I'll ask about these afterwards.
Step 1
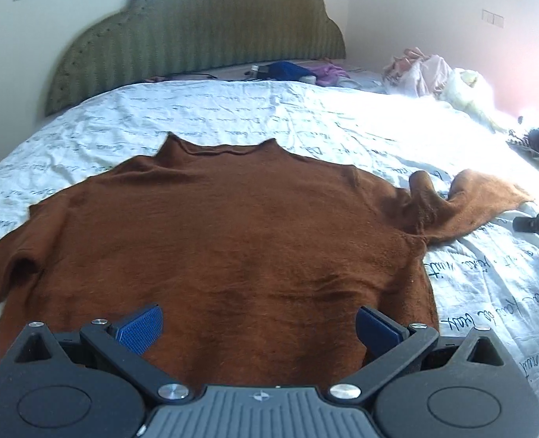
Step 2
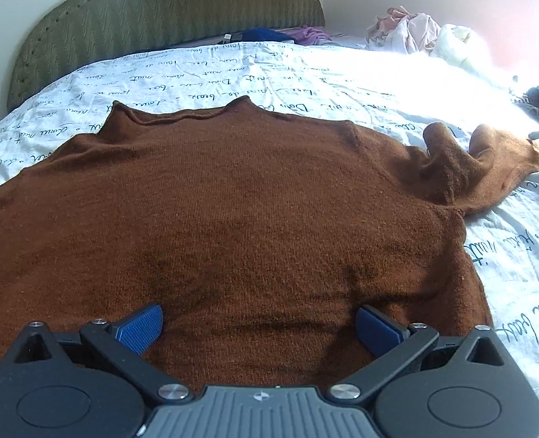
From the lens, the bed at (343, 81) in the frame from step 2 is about 18.3 inches away.
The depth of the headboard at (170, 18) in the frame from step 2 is 38.9 inches.
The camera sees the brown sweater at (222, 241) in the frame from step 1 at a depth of 10.2 inches.
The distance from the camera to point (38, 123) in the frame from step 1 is 31.4 inches.
